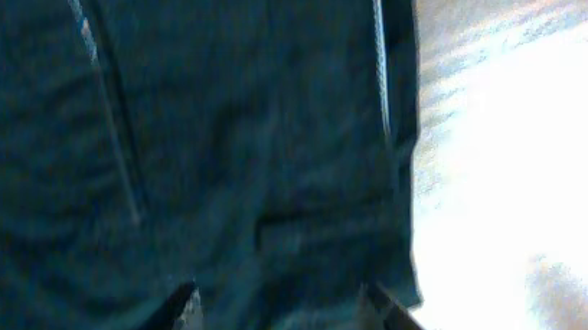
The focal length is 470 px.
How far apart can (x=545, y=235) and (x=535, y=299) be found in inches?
1.43

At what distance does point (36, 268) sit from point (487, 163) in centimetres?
21.2

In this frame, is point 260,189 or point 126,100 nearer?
point 126,100

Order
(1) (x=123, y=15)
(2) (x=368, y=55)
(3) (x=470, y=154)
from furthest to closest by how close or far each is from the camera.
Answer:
1. (3) (x=470, y=154)
2. (2) (x=368, y=55)
3. (1) (x=123, y=15)

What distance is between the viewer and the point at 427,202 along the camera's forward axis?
22.6 centimetres

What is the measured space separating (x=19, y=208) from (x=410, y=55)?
17.9cm

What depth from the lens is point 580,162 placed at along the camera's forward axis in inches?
9.31

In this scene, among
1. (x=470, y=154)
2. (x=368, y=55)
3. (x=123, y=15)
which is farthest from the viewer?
(x=470, y=154)

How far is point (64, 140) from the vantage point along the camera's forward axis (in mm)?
189

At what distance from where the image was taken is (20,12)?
17.1 centimetres

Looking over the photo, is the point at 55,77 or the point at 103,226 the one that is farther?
the point at 103,226

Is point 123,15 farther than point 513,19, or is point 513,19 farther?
point 513,19

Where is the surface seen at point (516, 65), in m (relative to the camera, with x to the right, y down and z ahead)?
(0.103, -0.046, 0.216)

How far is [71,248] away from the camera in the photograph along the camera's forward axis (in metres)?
0.20

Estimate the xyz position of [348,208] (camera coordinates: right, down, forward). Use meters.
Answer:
(0.025, 0.020, 0.220)

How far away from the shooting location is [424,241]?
23.1 cm

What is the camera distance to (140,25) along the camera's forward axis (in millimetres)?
181

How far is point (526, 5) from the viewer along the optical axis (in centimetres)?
20.9

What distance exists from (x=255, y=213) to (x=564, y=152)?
0.15 metres

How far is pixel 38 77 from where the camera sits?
0.18 m

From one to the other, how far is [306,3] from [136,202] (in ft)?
0.36

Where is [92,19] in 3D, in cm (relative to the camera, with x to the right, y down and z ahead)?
(-7.8, -5.7, 17.7)

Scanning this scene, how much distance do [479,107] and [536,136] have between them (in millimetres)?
36
